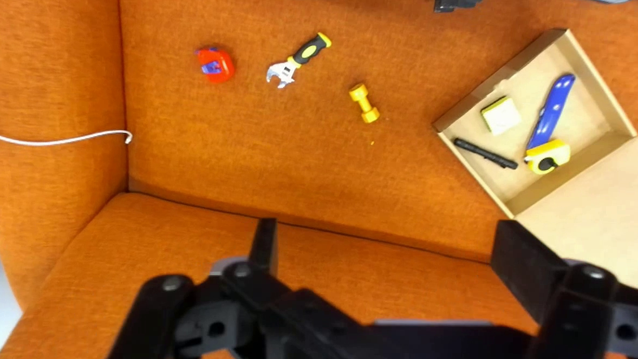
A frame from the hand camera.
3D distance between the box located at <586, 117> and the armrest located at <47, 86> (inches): 37.5
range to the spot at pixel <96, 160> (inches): 30.8
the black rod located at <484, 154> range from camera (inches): 29.6
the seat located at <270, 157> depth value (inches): 32.2
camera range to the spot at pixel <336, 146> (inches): 31.1
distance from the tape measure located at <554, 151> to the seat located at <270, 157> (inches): 21.0
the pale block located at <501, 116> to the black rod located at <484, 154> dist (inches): 3.0
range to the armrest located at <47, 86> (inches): 26.5
